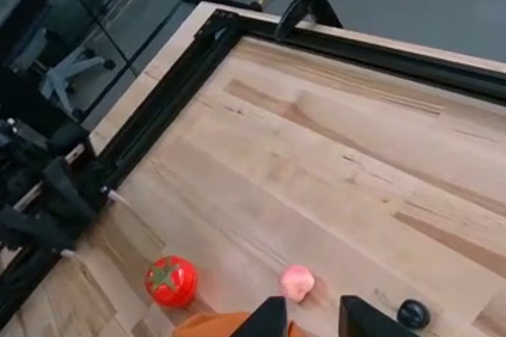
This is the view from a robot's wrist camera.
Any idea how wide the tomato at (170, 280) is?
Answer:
Around 5.3 cm across.
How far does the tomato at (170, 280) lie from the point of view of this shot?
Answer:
47.1 cm.
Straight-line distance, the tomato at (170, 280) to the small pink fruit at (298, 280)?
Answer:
~14.0 cm
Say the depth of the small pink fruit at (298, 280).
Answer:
41.9 cm.
